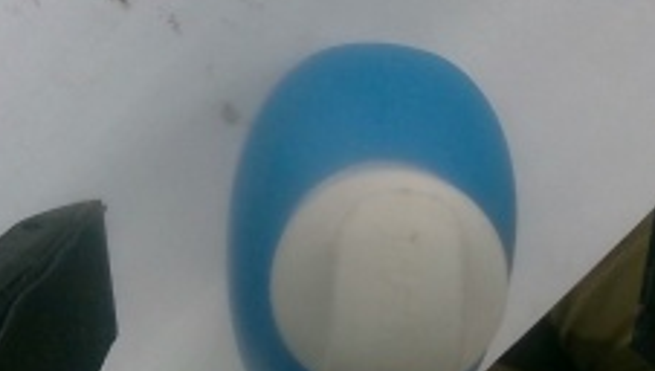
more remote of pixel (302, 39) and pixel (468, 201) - Pixel (302, 39)
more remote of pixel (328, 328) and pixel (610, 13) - Pixel (610, 13)
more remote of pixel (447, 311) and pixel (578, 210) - Pixel (578, 210)
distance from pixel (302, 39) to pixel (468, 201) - 0.19 m
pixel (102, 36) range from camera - 0.26 m
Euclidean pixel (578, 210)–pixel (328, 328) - 0.22 m
